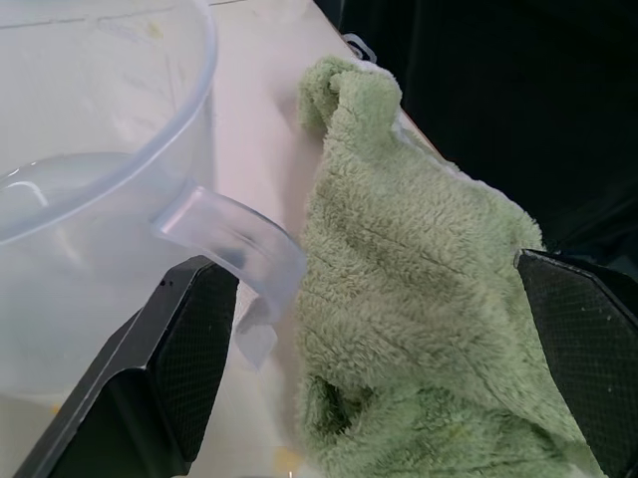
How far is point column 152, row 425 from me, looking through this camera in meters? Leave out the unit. 0.060
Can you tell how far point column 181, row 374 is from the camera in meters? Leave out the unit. 0.065
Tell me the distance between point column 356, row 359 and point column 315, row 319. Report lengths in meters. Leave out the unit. 0.020
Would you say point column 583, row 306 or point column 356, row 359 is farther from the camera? point column 356, row 359
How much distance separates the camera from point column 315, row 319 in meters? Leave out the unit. 0.137
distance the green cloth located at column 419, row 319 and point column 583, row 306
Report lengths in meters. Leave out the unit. 0.054
